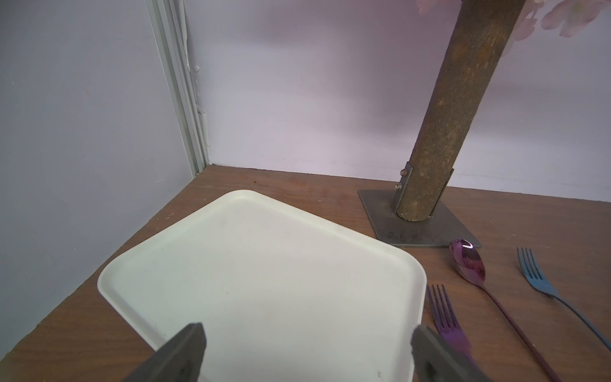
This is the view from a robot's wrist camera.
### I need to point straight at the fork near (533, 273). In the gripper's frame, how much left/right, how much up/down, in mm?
The sideways and vertical offset from the gripper's axis to the fork near (533, 273) is 297 mm right and 109 mm down.

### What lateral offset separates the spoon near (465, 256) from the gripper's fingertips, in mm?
About 209 mm right.

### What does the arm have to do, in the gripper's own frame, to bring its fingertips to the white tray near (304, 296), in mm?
Go 2 mm left, 107 mm down and 113 mm forward.

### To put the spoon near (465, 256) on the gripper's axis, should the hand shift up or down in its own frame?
In the tool frame, the vertical direction toward the spoon near (465, 256) is down.

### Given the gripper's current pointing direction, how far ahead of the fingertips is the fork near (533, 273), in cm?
Looks like 15.0 cm.

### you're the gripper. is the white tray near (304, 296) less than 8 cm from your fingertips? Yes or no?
no

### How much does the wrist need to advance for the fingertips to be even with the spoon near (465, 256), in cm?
16.1 cm more.

